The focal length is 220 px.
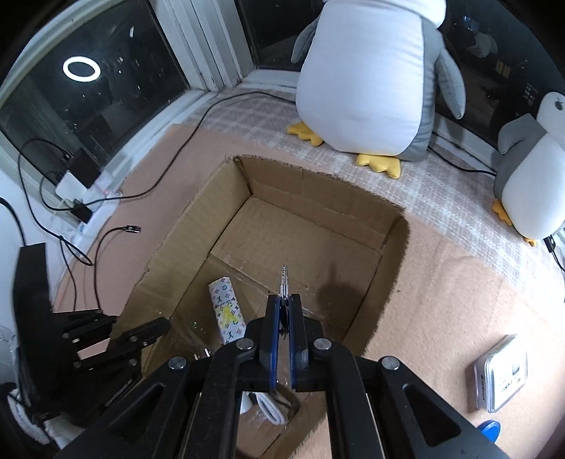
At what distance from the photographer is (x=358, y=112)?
0.184m

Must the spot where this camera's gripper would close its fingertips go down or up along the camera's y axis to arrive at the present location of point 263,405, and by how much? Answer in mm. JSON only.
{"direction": "down", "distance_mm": 96}

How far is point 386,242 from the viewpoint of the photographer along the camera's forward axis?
17.6 centimetres

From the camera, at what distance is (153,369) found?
0.179 m

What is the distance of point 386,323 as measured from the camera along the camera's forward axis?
17.1 centimetres

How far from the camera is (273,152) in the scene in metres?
0.272

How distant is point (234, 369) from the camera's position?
0.068 metres

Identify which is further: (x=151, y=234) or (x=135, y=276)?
(x=151, y=234)

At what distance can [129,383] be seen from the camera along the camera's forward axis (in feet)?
0.367

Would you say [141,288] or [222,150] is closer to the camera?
[141,288]

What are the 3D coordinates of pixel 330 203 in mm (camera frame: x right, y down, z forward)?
(41, -37, 185)

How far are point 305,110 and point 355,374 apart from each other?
0.271 metres

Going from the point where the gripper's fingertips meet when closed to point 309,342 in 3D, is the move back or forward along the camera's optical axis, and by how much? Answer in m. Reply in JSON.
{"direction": "back", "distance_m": 0.045}

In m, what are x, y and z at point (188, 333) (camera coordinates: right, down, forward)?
(-0.095, 0.088, 0.191)

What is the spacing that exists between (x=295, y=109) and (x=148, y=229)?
295mm

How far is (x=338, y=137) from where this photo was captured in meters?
0.225

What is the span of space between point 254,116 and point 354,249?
282 mm

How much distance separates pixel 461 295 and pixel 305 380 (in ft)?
0.644

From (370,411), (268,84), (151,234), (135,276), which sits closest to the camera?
(370,411)

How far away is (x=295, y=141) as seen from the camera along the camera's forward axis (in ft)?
0.915

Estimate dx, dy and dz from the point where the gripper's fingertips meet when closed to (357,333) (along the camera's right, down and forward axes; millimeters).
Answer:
(52, 27, 12)

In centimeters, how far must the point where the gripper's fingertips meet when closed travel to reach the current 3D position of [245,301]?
7.7

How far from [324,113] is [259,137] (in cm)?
11.8

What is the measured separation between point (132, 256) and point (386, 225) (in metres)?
0.306

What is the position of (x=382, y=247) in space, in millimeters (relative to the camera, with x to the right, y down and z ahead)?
(90, 2, 183)

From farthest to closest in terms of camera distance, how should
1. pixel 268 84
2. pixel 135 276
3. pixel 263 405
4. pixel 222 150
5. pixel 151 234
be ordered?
pixel 268 84 > pixel 222 150 > pixel 151 234 > pixel 135 276 > pixel 263 405

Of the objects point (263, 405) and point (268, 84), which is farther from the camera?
point (268, 84)
